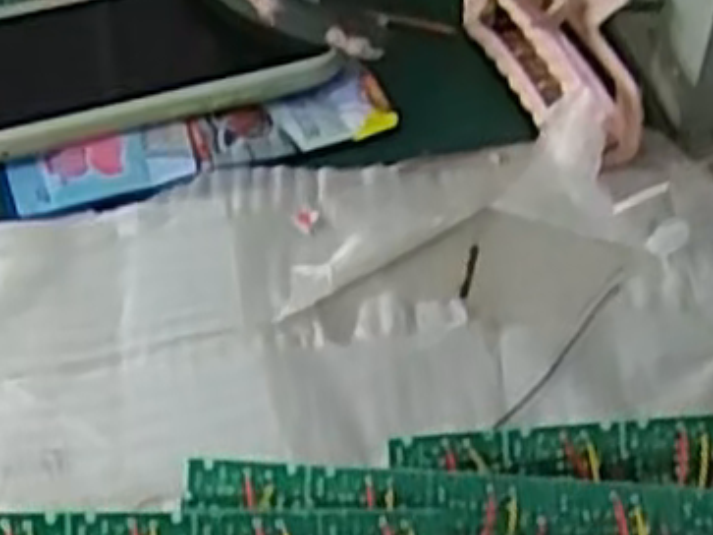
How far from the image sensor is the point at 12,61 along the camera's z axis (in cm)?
55.8

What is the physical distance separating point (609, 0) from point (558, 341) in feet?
0.455

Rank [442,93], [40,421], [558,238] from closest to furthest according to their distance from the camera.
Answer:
1. [40,421]
2. [558,238]
3. [442,93]

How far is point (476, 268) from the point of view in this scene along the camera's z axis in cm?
48.2

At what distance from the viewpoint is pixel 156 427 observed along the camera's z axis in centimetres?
43.8

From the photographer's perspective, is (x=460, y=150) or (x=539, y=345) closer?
(x=539, y=345)

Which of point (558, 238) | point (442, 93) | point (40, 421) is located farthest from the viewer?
point (442, 93)

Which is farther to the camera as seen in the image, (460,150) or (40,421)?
(460,150)

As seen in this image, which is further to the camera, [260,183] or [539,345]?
[260,183]

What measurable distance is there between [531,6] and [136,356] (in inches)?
7.67

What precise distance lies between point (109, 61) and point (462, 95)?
0.143 metres

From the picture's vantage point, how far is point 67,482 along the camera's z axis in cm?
42.1

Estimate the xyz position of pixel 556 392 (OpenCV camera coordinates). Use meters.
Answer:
(0.064, 0.040, 0.443)

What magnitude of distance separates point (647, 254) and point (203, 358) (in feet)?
0.517

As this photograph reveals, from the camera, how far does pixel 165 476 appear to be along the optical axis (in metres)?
0.422

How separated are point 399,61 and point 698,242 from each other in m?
0.137

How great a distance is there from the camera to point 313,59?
0.537 meters

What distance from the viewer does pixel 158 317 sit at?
18.32 inches

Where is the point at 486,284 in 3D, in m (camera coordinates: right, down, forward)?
(0.044, 0.006, 0.477)

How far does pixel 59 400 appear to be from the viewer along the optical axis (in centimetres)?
44.3

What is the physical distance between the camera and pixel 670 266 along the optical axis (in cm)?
48.2

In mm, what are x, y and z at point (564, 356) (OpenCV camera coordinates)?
(67, 29, 452)

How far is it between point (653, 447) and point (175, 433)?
5.74 inches
